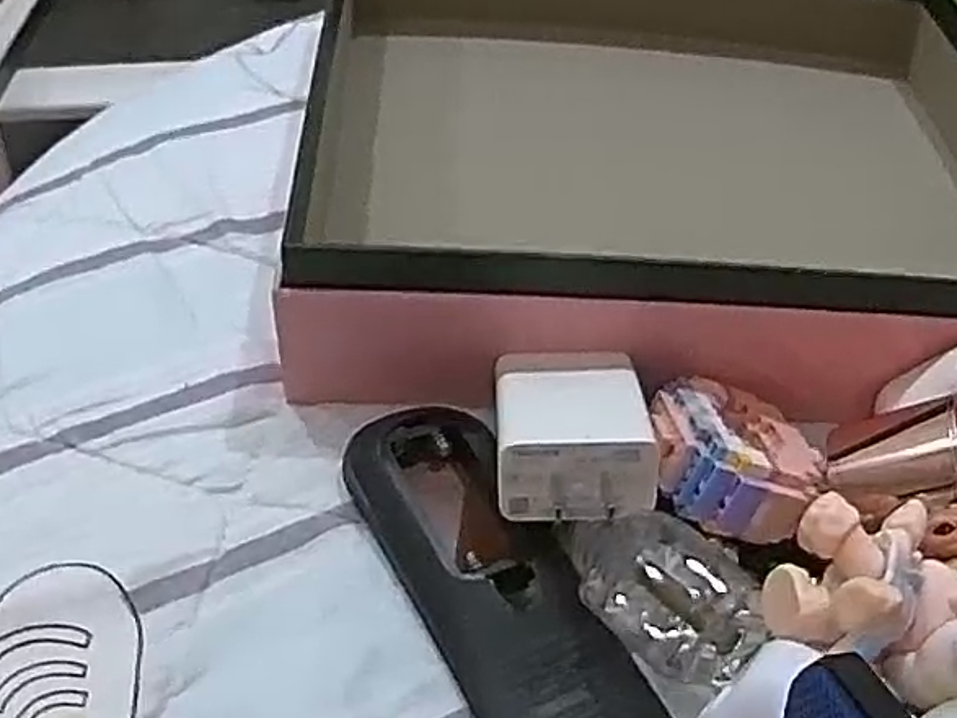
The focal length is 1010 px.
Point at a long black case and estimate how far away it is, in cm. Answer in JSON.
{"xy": [545, 705], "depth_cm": 22.6}
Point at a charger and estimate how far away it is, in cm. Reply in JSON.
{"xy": [569, 436], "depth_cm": 24.1}
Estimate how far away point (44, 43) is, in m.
1.050
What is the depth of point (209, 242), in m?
0.348
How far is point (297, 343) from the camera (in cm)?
28.3
